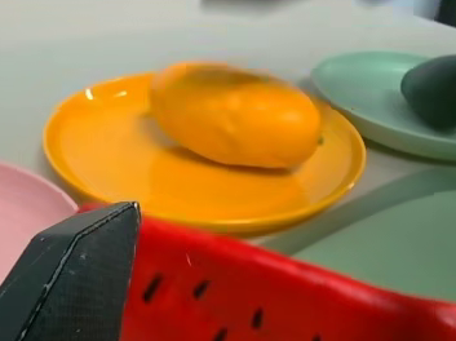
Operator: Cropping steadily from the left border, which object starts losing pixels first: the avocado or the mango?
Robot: The mango.
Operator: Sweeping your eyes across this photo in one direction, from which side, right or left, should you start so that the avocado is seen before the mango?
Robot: Right.
